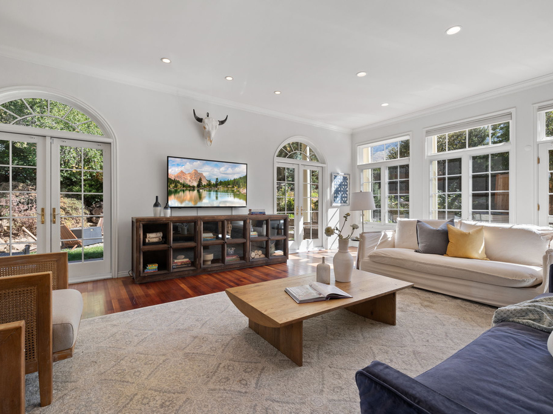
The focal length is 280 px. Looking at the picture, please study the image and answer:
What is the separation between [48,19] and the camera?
263 cm

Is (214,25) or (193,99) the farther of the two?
(193,99)

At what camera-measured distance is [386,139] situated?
5.80 m

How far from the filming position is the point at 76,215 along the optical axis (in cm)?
362

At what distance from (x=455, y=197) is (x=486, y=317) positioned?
2972 millimetres

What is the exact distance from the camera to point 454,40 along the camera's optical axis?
2942mm

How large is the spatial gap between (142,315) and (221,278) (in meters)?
1.39

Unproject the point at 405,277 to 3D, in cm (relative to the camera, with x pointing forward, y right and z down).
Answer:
(333, 156, 85)

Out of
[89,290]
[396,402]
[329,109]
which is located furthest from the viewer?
[329,109]

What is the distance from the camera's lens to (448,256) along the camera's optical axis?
3.21m

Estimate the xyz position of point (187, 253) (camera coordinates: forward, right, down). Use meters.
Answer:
(4.05, -1.29, 0.68)

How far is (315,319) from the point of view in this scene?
7.86 ft

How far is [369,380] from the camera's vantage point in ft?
2.30

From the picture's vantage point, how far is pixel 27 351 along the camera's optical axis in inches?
53.3

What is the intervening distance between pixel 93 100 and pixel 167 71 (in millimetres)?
1035

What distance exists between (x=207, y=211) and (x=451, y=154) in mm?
4322

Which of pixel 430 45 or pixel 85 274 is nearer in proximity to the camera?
pixel 430 45

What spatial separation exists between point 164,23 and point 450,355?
12.0 feet

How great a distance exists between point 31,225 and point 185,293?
6.79 ft

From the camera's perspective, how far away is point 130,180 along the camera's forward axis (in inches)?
153

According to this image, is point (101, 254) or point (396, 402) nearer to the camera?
point (396, 402)

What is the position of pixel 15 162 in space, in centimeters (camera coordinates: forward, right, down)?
(327, -306, -53)

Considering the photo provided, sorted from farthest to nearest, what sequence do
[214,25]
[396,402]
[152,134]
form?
1. [152,134]
2. [214,25]
3. [396,402]
